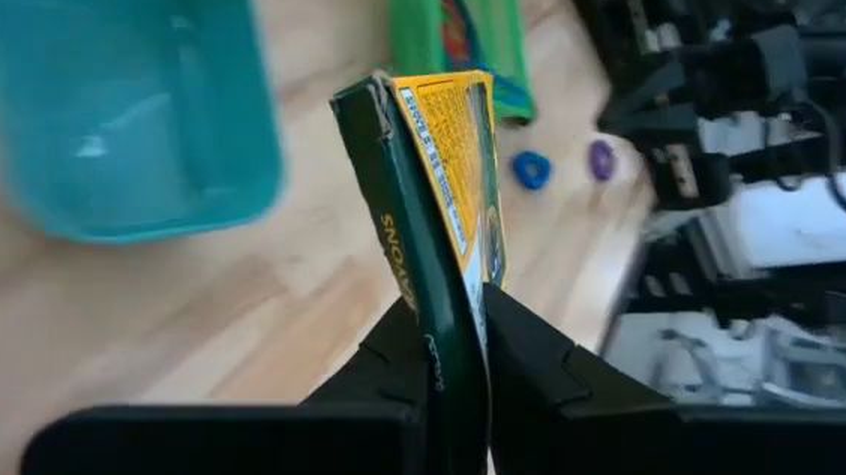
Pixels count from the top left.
In the wrist camera view, aligning the jaws with the flat yellow-and-green box at x=441, y=168 takes a move of 0.00 metres left and 0.04 metres up.
Looking through the camera, the flat yellow-and-green box at x=441, y=168 is about 0.08 metres away.
